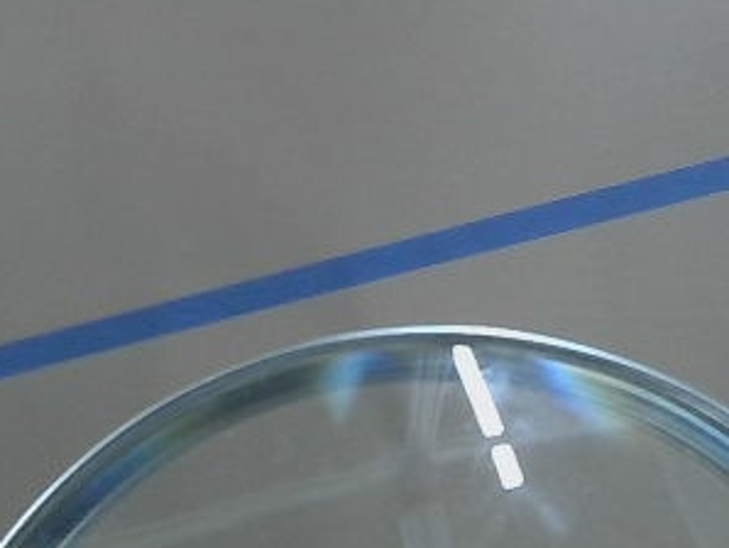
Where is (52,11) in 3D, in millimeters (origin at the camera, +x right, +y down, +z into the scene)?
(-99, -84, 368)

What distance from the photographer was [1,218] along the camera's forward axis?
0.36 metres

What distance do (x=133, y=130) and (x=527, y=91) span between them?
0.406ft

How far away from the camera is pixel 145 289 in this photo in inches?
13.91

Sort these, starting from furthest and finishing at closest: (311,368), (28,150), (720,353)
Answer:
(28,150) → (720,353) → (311,368)

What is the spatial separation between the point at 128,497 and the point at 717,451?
0.12 meters

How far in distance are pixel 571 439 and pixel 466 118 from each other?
14.1 centimetres

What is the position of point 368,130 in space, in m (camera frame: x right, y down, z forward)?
(0.001, -0.044, 0.356)

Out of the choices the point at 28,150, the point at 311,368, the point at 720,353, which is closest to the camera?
the point at 311,368

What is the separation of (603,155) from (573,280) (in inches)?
1.57

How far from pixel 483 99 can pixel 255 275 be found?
89 millimetres

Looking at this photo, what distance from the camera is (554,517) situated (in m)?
0.25

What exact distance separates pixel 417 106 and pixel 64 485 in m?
0.18

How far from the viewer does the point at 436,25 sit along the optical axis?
359 mm

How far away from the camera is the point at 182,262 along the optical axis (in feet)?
1.16

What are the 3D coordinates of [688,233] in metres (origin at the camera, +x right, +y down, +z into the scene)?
(0.099, -0.012, 0.345)

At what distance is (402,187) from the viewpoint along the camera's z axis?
0.35 meters

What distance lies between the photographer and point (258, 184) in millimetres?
355

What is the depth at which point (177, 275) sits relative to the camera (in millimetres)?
353

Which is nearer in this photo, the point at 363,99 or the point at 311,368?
the point at 311,368

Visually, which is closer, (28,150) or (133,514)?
(133,514)

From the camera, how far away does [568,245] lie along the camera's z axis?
34.7 cm
